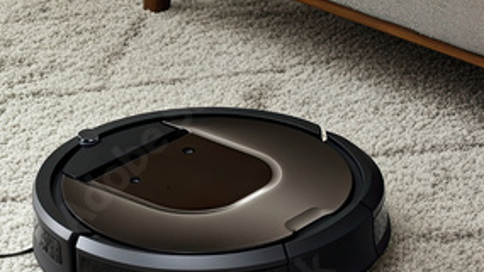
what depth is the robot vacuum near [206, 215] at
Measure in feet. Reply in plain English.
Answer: The camera is 6.0 feet from the robot vacuum near [206, 215].
